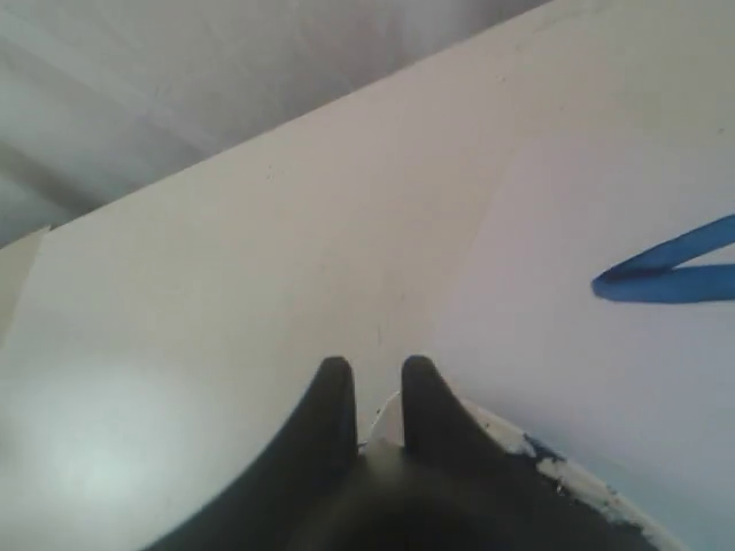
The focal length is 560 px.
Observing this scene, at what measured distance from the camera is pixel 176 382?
0.64 metres

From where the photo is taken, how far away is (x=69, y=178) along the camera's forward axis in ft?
3.94

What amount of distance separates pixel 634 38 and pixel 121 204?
2.676 feet

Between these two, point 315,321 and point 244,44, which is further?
point 244,44

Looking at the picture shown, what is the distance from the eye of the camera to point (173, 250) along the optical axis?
776mm

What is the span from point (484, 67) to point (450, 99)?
41mm

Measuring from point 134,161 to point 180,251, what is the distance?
0.43m

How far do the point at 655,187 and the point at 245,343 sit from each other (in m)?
0.41

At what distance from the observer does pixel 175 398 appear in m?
0.63

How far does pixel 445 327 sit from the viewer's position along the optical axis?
438mm

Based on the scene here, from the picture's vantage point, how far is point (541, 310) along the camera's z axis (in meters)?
0.39

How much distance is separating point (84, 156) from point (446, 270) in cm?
91.1

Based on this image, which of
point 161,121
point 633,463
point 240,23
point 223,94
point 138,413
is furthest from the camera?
point 161,121

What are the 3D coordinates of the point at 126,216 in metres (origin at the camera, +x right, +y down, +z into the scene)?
(-0.389, -0.057, 0.925)

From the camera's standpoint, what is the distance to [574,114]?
0.45 meters

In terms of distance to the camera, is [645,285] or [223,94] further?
[223,94]

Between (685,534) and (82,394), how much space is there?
73.7cm

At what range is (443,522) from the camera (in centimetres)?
6.7

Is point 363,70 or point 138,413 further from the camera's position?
point 363,70

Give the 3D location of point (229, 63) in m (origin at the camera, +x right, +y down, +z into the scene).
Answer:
(-0.195, -0.267, 0.807)

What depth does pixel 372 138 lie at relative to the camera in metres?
0.60

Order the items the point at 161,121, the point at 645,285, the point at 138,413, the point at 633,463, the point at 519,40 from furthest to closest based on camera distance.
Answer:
the point at 161,121 > the point at 138,413 > the point at 519,40 > the point at 645,285 > the point at 633,463

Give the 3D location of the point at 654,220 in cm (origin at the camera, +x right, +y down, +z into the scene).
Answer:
(18.6, -2.0, 37.0)
